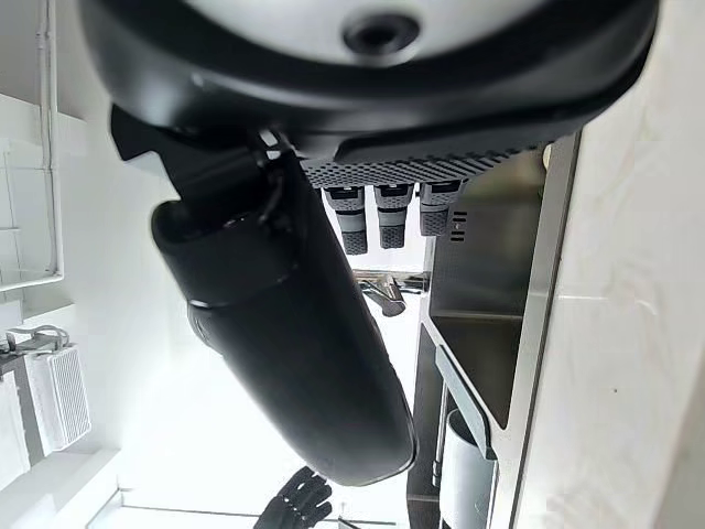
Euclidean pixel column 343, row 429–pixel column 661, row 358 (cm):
15
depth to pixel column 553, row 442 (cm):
20
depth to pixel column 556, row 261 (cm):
21
